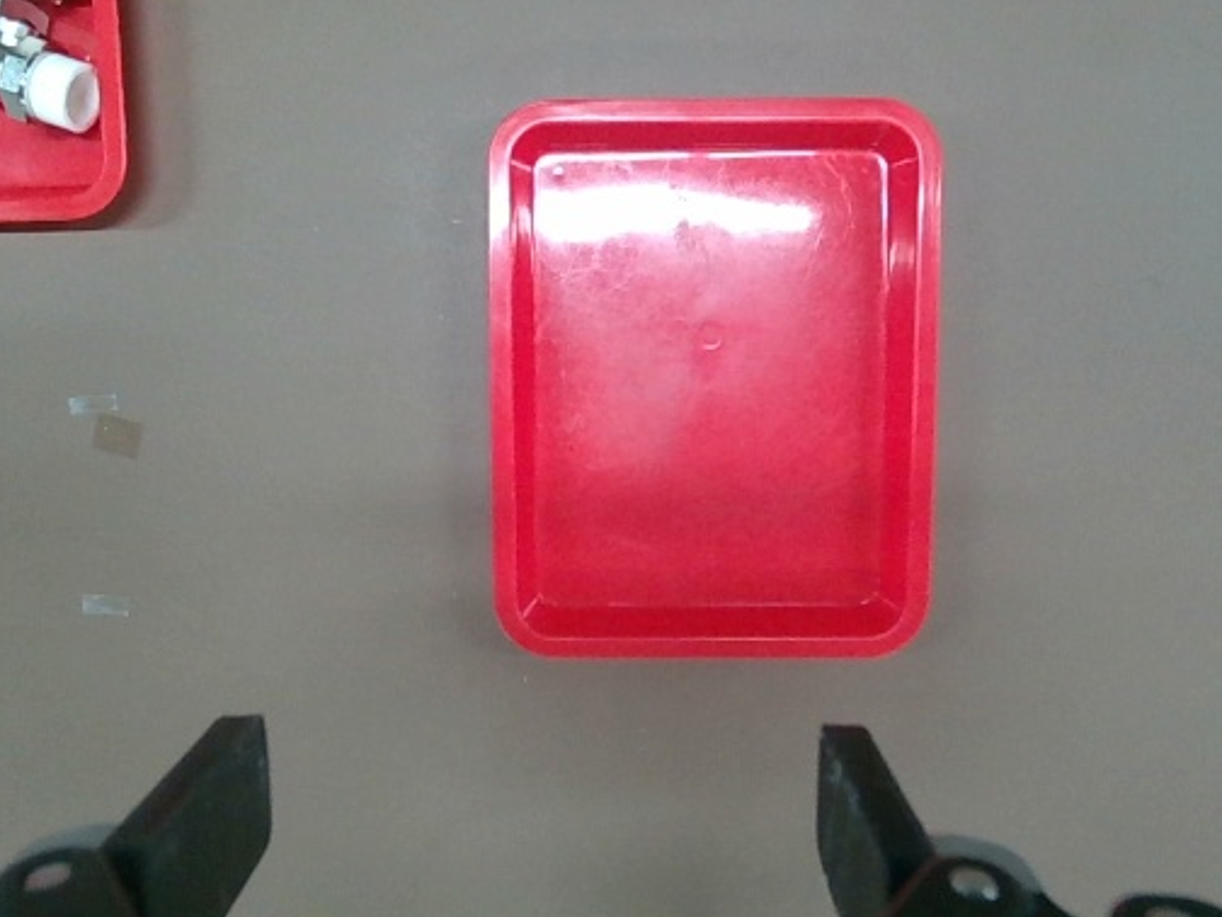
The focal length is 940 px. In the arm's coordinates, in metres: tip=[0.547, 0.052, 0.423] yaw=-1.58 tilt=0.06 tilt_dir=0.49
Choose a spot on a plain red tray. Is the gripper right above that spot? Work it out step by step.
Plain red tray: at (714, 270)
Where the gripper would land: (611, 454)
Gap right in the image ≈ 0.065 m
Gap up in the image ≈ 0.114 m
Image right, in the arm's axes = (cos(yaw), sin(yaw)) = (cos(-1.58), sin(-1.58)) = (-0.009, -1.000)
Image up, in the arm's axes = (-sin(yaw), cos(yaw)) = (1.000, -0.009)
Move = gap right × image right + gap up × image up = 0.065 × (-0.009, -1.000) + 0.114 × (1.000, -0.009) = (0.113, -0.066) m
New position = tip + move = (0.547, 0.052) + (0.113, -0.066) = (0.660, -0.014) m
Distance to move = √(0.113² + (-0.066)²) = 0.131 m
Lined up (within 0.02 m)? 0.131 ≥ 0.02, so no
